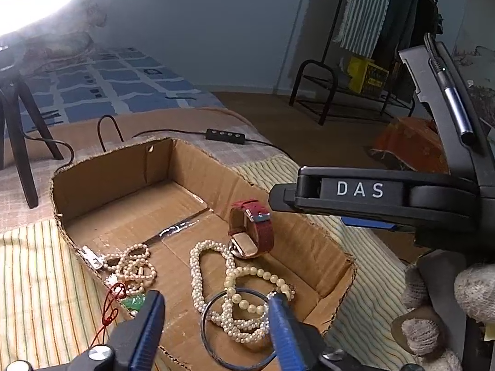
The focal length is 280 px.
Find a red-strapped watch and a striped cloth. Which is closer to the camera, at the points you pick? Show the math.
Red-strapped watch: pixel (250, 222), depth ≈ 26.5 cm
Striped cloth: pixel (365, 20), depth ≈ 135.8 cm
Depths: 26.5 < 135.8
Answer: red-strapped watch
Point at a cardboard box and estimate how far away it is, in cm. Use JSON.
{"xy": [112, 201], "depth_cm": 31.8}
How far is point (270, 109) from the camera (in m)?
1.734
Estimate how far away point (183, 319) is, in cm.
22.8
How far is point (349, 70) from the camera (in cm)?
172.7
